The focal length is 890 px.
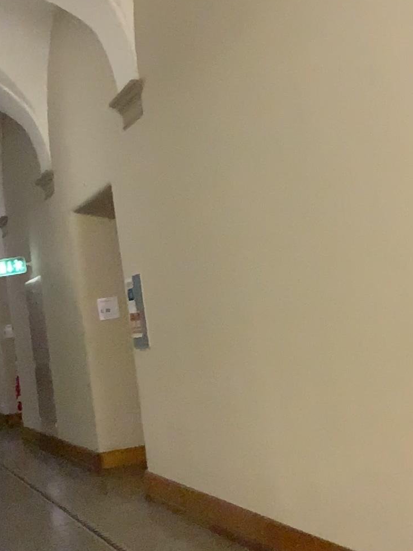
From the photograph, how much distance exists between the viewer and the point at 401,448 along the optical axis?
12.9 ft

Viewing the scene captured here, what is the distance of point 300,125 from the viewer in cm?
441

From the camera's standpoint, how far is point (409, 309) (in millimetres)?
3744

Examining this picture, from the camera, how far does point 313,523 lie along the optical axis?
15.6 feet

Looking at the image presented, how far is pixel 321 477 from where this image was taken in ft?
15.2

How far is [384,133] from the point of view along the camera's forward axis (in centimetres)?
374

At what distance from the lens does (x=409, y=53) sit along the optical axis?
351 cm
